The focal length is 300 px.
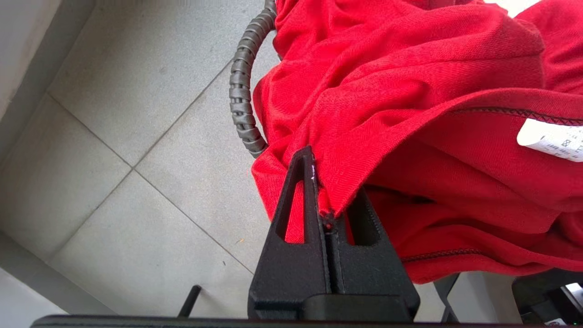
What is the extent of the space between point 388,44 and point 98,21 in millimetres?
615

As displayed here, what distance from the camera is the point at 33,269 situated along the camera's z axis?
91.0 cm

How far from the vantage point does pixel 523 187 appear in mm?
123

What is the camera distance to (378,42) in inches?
5.18

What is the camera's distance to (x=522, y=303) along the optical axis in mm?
389

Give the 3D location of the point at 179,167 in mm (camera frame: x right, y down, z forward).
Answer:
(-253, 1, 680)

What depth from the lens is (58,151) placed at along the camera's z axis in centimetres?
71.4

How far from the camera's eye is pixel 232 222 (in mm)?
734

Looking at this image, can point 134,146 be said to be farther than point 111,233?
No

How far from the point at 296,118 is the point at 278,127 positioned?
1.3 centimetres

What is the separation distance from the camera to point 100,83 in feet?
1.993

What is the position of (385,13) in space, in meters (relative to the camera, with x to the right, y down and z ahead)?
(0.048, -0.077, 0.150)

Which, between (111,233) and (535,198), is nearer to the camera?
(535,198)

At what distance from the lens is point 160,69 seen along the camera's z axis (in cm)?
57.4

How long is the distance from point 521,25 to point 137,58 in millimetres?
618

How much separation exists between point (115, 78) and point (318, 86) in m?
0.601

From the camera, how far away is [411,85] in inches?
4.36

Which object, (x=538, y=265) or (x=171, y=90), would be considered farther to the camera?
(x=171, y=90)

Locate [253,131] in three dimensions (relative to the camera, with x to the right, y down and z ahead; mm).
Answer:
(-21, -21, 174)

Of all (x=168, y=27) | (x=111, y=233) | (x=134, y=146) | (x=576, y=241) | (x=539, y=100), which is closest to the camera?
(x=539, y=100)

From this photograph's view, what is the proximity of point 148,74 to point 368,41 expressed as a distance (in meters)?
0.562

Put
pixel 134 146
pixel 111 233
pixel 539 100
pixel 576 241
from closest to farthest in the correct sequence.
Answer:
pixel 539 100 < pixel 576 241 < pixel 134 146 < pixel 111 233

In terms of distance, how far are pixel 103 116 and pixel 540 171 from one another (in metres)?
0.741
